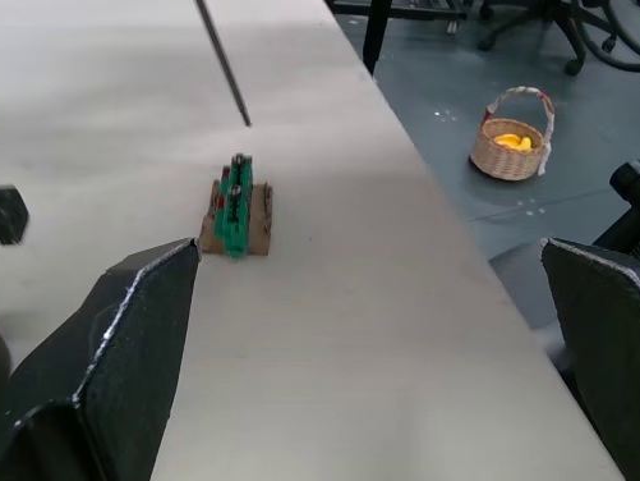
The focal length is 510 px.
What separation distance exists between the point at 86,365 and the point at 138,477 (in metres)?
0.020

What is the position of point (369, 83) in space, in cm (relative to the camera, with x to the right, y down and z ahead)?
(2.9, -9.2, 29.3)

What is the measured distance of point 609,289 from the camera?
0.253ft

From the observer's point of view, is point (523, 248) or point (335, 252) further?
point (523, 248)

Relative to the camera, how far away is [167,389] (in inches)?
3.19

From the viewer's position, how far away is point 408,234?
0.671ft

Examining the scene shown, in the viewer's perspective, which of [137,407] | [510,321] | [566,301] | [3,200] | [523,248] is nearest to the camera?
[137,407]

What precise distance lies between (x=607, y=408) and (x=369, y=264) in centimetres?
11.8

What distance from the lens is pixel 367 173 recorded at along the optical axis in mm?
232

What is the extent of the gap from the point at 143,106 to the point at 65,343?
0.224 metres

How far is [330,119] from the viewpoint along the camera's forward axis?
10.32 inches

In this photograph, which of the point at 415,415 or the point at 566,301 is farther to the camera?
the point at 415,415

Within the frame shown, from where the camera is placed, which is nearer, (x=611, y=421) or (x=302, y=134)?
(x=611, y=421)

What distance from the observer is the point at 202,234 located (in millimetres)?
199

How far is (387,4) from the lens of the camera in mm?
879

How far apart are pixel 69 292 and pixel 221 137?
0.104 metres

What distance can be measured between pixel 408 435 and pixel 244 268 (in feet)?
0.272

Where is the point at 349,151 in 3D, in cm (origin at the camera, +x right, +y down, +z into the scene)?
(1.4, -4.3, 24.3)

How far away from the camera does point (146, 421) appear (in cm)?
7.2

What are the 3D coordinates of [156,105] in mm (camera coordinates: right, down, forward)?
(-86, -71, 264)

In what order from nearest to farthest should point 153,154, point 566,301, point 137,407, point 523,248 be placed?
point 137,407 < point 566,301 < point 153,154 < point 523,248

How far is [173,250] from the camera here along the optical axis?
0.086 m
